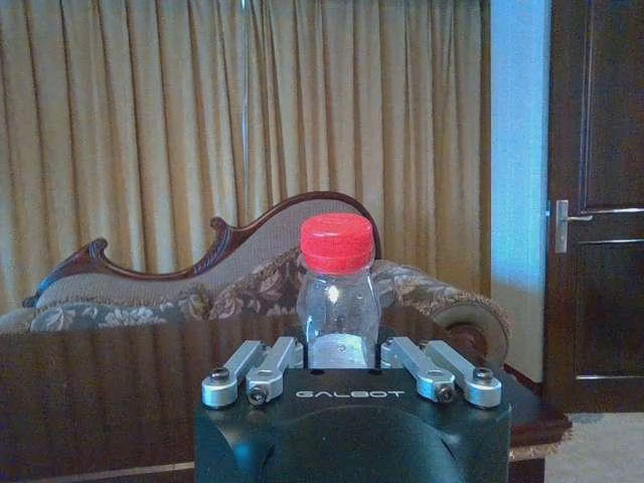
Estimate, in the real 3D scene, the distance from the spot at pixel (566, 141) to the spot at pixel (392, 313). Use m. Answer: 1.40 m
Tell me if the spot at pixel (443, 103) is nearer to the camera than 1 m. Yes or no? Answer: no
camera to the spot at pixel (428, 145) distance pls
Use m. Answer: 2.55 m
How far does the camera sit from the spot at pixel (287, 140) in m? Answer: 2.44 m
